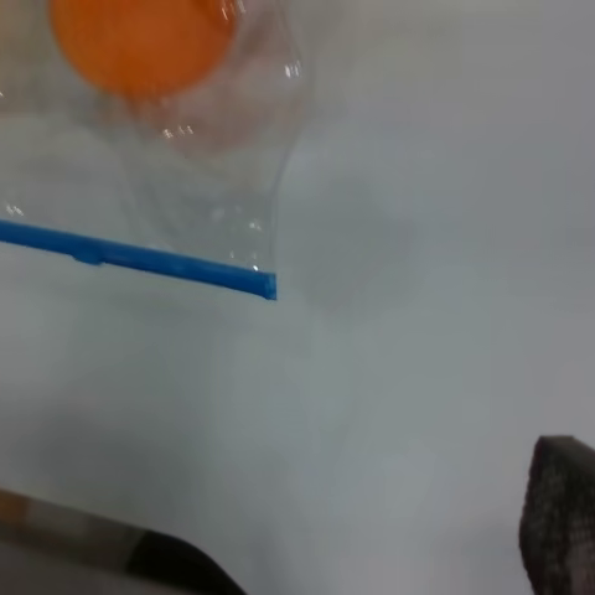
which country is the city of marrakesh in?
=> morocco
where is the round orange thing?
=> in a clear zip bag
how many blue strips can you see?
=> just one
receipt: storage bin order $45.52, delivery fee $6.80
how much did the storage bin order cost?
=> $45.52
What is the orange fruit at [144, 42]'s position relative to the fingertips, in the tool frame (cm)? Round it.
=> Left 3 centimetres / up 5 centimetres / forward 25 centimetres.
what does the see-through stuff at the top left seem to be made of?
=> it seems to be made of thin, flexible plastic.
